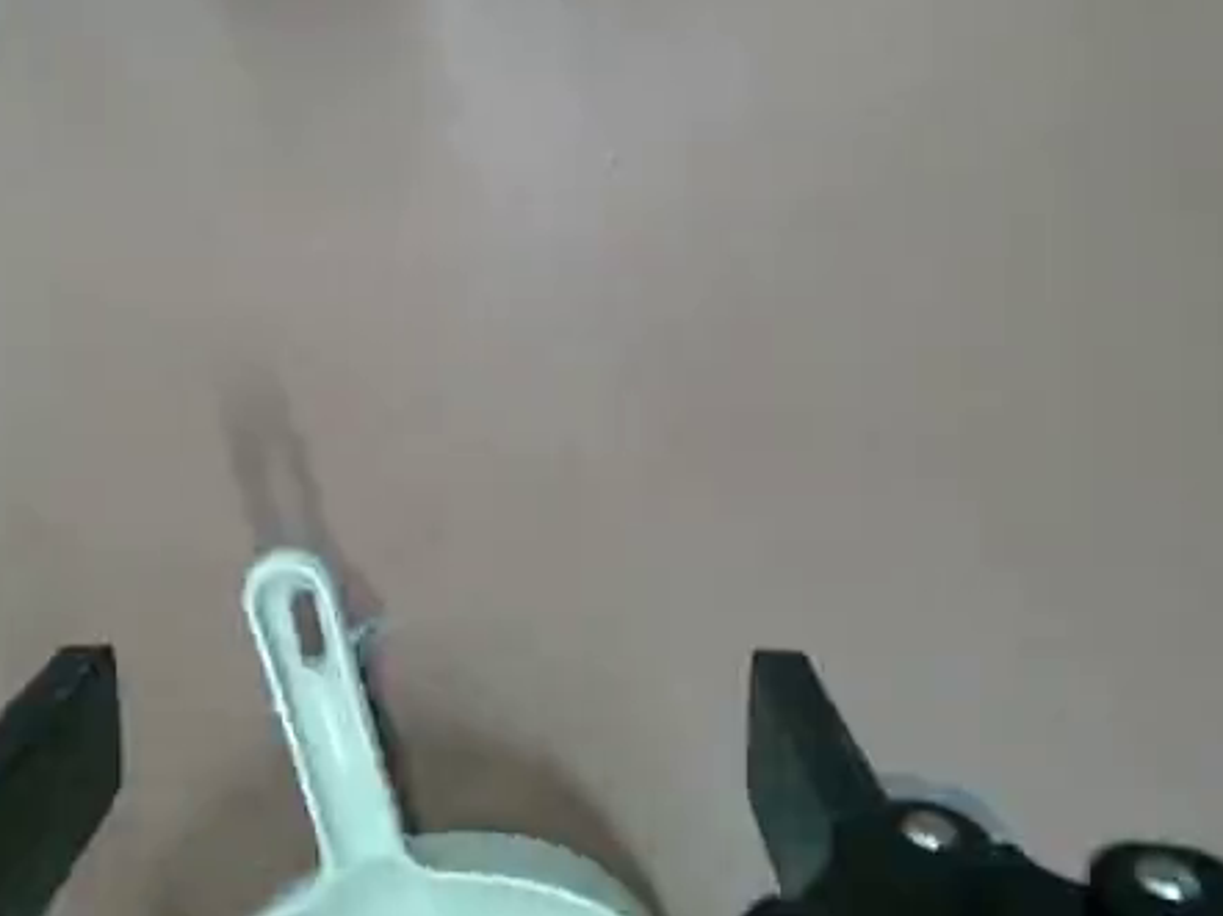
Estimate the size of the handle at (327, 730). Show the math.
Physical span: about 12.4 cm
Edges: (279, 553), (363, 862)
Span in the image = sqrt((363 - 279)^2 + (862 - 553)^2) = 320 px
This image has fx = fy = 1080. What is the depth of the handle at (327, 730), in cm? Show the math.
Distance from the camera = focal length * physical span / span in the image = 1080 * 12.4 / 320 = 41.9 cm
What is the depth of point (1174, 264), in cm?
45.3
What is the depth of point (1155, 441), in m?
0.447
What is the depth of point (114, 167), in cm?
48.0
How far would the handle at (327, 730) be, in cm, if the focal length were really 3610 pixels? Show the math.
Distance from the camera = focal length * physical span / span in the image = 3610 * 12.4 / 320 = 139.9 cm
